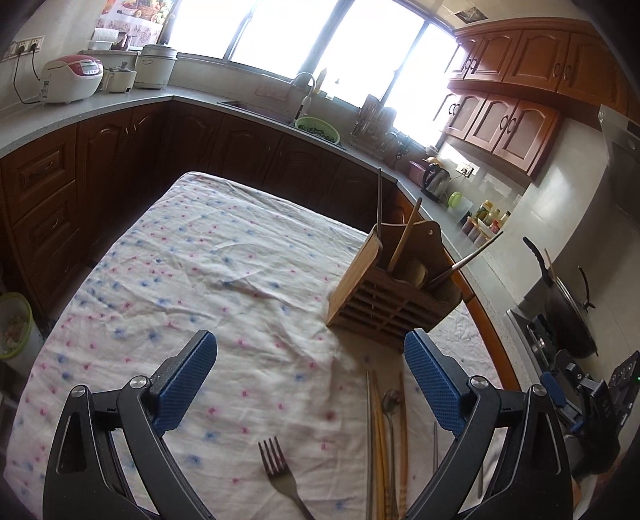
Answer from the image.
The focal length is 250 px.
the slatted wooden utensil holder at (394, 290) z-depth - 290 mm.
further back: the surface at (213, 452) or the surface at (277, 408) - The surface at (277, 408).
distance from camera to the surface at (404, 133) - 1681 mm.
lens-to-surface at (488, 177) distance - 1255 mm.
